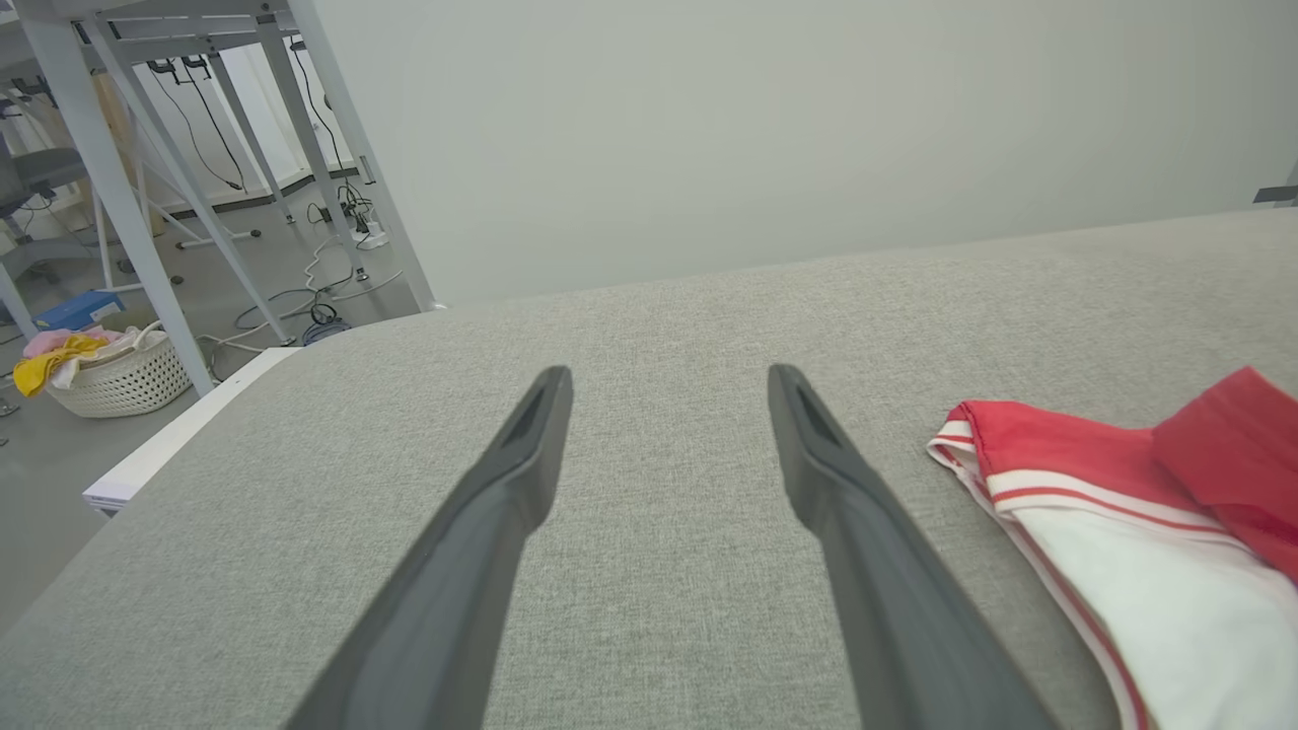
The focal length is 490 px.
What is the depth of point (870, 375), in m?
0.28
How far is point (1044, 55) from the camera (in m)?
0.52
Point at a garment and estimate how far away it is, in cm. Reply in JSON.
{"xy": [1178, 606], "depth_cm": 14.1}
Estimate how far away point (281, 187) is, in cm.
236.0
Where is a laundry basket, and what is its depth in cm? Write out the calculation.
Pixel: (124, 386)
Edges: (106, 361), (137, 414)
Span in the image = √((137 - 106)² + (414 - 361)²) = 61 px
True span ≈ 13.0 cm
Depth = focal length · true span / span in the image = 490 · 13.0 / 61 = 104.4 cm
